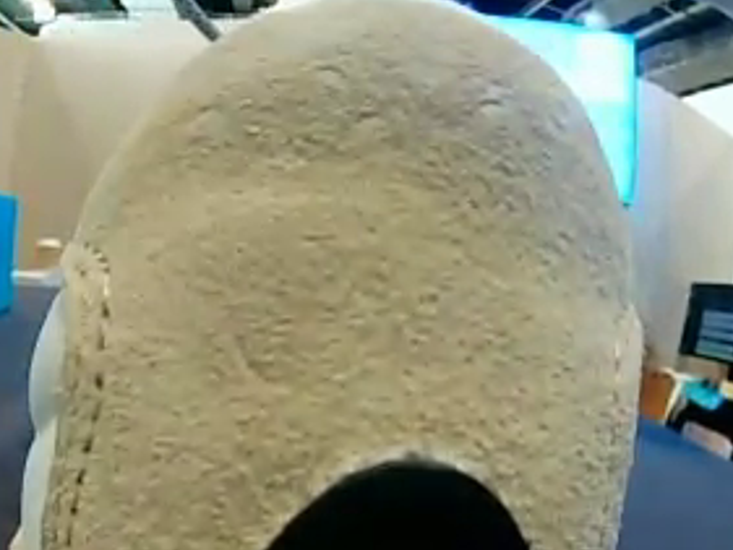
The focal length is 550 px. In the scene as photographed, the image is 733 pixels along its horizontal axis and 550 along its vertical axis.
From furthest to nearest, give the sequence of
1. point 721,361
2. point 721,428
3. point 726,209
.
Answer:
1. point 726,209
2. point 721,361
3. point 721,428

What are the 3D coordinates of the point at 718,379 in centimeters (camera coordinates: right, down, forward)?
(168.0, 40.9, 218.8)

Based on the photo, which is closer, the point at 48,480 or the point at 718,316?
the point at 48,480

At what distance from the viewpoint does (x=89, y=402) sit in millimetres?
55

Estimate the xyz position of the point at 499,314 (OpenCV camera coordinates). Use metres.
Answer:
(0.016, 0.004, 0.065)

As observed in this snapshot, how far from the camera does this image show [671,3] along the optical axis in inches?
153.93

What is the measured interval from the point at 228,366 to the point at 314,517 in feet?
0.06

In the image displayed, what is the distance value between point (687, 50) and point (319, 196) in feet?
17.86

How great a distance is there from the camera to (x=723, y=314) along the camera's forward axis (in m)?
2.17

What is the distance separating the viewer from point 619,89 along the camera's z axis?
177.2 centimetres

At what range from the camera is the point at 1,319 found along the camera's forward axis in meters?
0.49

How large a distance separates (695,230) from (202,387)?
9.559 feet

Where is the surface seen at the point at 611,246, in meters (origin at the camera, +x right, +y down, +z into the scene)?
(0.035, -0.005, 0.074)

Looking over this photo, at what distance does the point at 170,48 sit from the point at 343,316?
2573 mm

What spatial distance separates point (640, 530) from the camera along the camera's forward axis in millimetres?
213

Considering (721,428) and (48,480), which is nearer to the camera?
(48,480)

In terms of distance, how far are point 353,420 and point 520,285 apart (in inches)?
1.04

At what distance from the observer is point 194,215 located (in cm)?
6.1

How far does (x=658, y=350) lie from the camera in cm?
236.4

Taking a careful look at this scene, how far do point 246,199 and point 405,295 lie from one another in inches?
0.83

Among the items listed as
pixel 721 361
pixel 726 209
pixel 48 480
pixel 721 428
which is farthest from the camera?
pixel 726 209

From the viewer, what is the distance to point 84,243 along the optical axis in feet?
0.20

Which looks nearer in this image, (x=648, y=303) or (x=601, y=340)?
(x=601, y=340)
